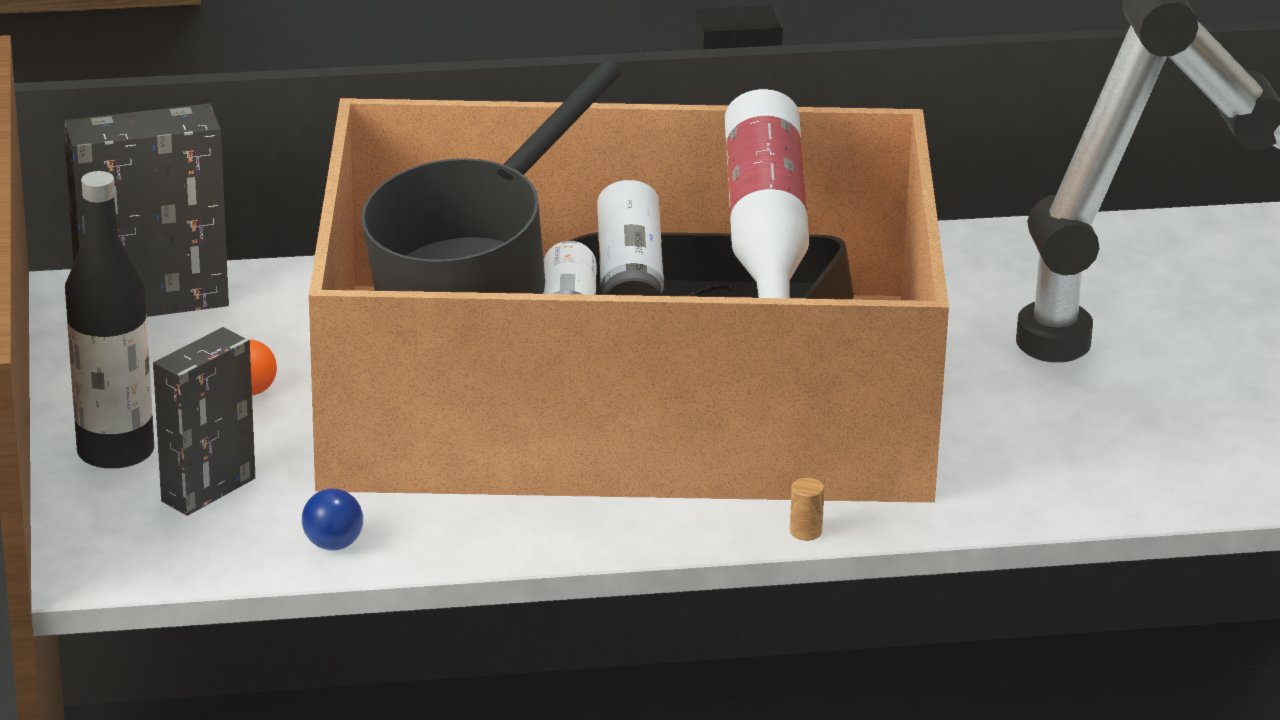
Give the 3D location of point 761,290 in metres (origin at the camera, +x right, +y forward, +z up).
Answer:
(0.117, 3.535, 0.067)

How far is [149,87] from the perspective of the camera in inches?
155.74

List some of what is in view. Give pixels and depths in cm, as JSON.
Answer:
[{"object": "bottle", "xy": [108, 339], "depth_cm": 349.0}, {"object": "box", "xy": [204, 420], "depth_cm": 346.6}]

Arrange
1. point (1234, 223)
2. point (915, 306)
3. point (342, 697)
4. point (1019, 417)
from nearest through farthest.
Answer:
point (915, 306)
point (1019, 417)
point (1234, 223)
point (342, 697)

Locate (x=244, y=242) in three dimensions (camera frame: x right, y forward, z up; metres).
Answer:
(-0.440, 4.072, 0.131)

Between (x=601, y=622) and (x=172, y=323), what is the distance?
834mm

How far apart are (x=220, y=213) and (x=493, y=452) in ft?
1.504

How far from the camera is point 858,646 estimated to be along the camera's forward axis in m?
4.492

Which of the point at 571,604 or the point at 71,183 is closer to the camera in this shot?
the point at 71,183

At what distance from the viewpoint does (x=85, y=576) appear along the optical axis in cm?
341.1

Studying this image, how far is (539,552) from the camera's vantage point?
3.458 m

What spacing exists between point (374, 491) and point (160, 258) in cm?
41.2

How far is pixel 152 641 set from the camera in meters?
4.335

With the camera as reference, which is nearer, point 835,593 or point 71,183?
point 71,183

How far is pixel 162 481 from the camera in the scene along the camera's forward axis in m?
3.503

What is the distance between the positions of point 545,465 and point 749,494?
0.655ft

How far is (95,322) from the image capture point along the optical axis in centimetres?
348.1

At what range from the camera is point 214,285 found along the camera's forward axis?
12.520 feet
